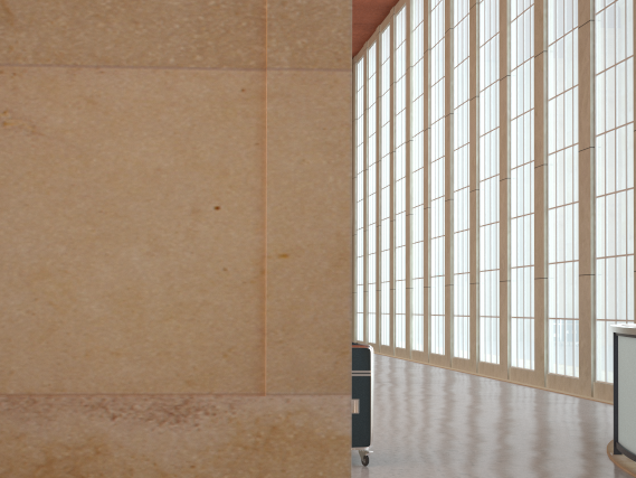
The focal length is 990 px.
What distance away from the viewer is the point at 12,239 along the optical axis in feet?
19.9

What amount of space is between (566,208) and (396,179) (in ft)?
69.8

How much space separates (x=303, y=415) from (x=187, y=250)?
50.5 inches

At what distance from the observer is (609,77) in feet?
90.2

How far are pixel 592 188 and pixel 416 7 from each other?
2195 centimetres

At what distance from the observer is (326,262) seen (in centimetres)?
633

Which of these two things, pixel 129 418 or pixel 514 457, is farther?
pixel 514 457

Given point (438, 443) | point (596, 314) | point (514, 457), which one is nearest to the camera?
point (514, 457)

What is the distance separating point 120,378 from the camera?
240 inches

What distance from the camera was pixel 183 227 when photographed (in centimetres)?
623

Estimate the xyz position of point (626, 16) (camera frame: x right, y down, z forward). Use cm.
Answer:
(786, -568, 2660)

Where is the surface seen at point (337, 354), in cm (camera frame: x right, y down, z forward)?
(12, 73, 630)

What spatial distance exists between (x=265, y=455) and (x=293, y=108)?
2207mm

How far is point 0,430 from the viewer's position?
19.5ft

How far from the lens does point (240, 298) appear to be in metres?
6.26

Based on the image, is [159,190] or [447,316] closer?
[159,190]

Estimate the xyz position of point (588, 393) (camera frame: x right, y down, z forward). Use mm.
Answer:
(7421, 4273, 27903)

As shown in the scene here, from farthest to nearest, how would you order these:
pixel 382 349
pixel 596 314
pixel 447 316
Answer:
pixel 382 349 > pixel 447 316 > pixel 596 314

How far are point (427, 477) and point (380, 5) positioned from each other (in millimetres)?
42231

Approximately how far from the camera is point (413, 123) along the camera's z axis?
47.9m

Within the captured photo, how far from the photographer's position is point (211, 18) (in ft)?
20.8

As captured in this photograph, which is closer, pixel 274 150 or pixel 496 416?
pixel 274 150

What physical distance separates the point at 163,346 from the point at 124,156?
4.02ft
